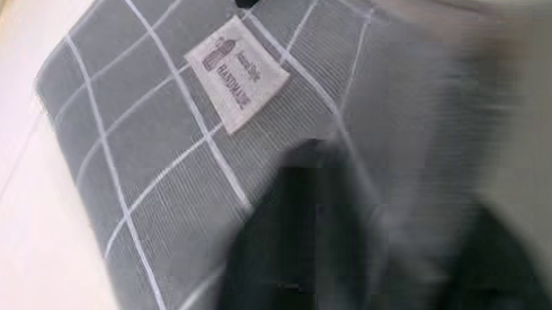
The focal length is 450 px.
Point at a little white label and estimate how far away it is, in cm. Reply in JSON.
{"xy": [240, 77], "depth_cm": 12.9}
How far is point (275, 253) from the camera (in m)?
0.064
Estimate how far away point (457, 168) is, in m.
0.072
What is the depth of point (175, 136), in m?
0.136
